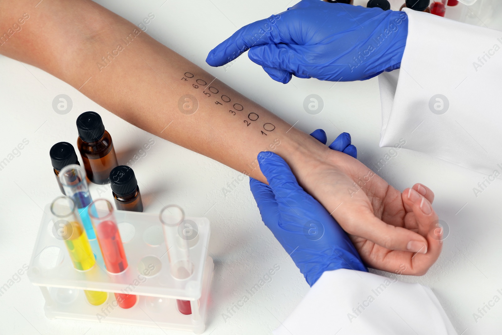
Judging by the image, how wide do you think the blue nitrile glove at 303,218 is, in centimetres? Return JSON.
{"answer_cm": 11.0}
Teleop here, how wide is the amber glass bottle at 95,148 so I can set the jaws, in centimetres? Return JSON.
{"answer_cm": 3.6}
How far back from the lens is the test tube at 110,244, in centimetres? Return JSON.
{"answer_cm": 56.7}
